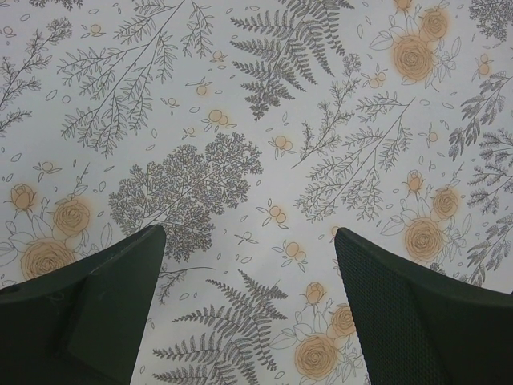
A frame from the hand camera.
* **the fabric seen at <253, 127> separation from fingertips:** 143 millimetres.
